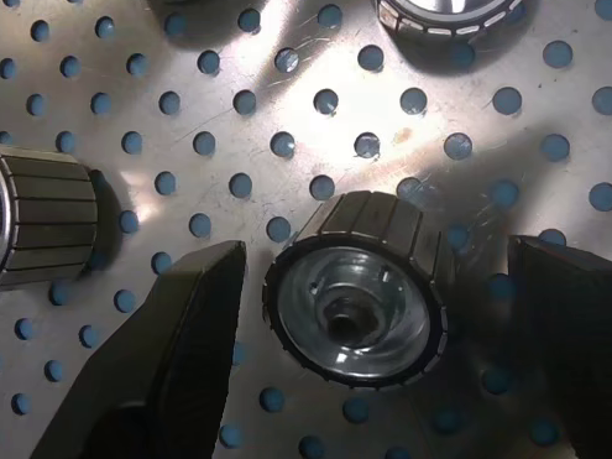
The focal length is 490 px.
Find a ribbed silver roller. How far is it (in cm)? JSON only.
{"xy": [14, 208], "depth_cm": 10.3}
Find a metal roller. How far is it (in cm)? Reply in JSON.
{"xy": [355, 292], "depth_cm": 8.8}
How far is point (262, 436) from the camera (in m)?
0.116
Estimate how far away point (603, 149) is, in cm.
10.1
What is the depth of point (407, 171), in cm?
10.9
